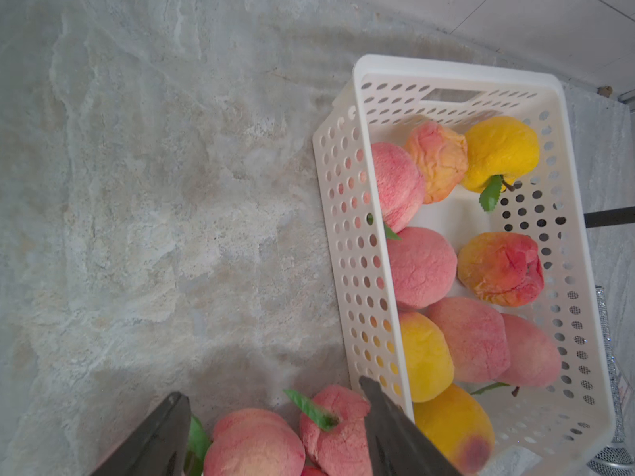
Is it false that the white perforated basket @ (558,420) sits right of the photo's centre?
No
If this photo were printed across a two-page spread, which page would the orange peach @ (436,147) be on, right or left?
Right
Suppose a haze effect is added that grows stronger toward the bottom of the picture; which of the orange-yellow peach @ (500,271) or the orange-pink peach @ (534,356) looks hazier?
The orange-pink peach
If one person said the orange peach @ (436,147) is left of the orange-pink peach @ (534,356) and another said the orange-pink peach @ (534,356) is left of the orange peach @ (436,147), which claim would be wrong, the first claim or the second claim?
The second claim
Which half, bottom or top, does the orange-pink peach @ (534,356) occupy after the frame is given a three-quarter turn clockwise?
Top
